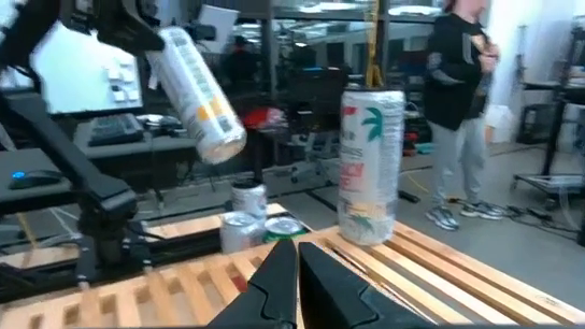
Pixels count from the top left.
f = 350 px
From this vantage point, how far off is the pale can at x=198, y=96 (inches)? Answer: That's 15.5 in.
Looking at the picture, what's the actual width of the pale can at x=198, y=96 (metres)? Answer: 0.058 m wide.
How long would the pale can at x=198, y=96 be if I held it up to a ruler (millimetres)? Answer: Around 172 mm, longest side.
